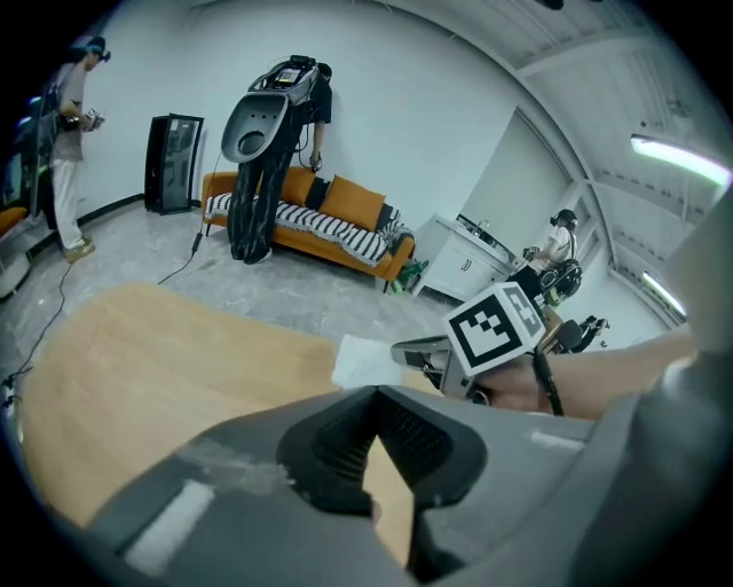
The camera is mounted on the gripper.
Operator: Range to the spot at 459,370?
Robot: 163 mm
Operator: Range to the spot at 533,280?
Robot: 1250 mm
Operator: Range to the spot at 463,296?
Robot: 1752 mm
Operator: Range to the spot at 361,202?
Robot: 1384 mm
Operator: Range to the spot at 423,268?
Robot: 1662 mm
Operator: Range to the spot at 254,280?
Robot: 997 mm
